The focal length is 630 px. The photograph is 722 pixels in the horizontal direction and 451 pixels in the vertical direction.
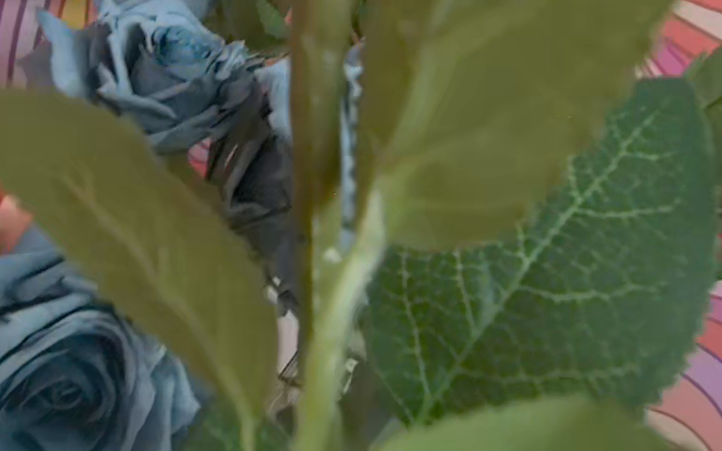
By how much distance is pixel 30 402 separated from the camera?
15.6cm

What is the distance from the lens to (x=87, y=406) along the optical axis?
16.0 centimetres

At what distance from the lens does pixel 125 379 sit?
0.527 feet

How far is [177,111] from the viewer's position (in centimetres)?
21.7

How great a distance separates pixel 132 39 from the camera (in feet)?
0.734

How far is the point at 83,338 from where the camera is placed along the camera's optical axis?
6.20 inches

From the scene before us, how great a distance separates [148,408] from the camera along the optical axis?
0.527ft

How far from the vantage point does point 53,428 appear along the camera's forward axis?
158 millimetres

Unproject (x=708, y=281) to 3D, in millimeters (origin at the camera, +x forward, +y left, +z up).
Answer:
(95, -49, -7)

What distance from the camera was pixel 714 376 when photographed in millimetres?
677
